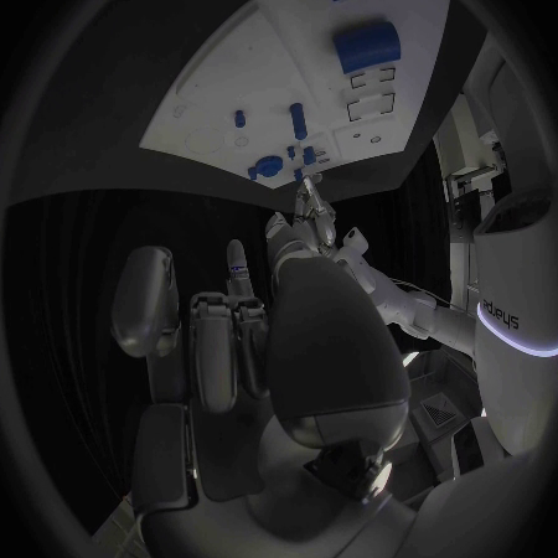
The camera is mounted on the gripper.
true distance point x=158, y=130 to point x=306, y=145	25cm.
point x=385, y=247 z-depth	113cm.
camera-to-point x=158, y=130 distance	16cm.
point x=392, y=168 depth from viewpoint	40cm.
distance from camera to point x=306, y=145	28cm.
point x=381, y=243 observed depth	111cm.
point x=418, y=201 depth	102cm.
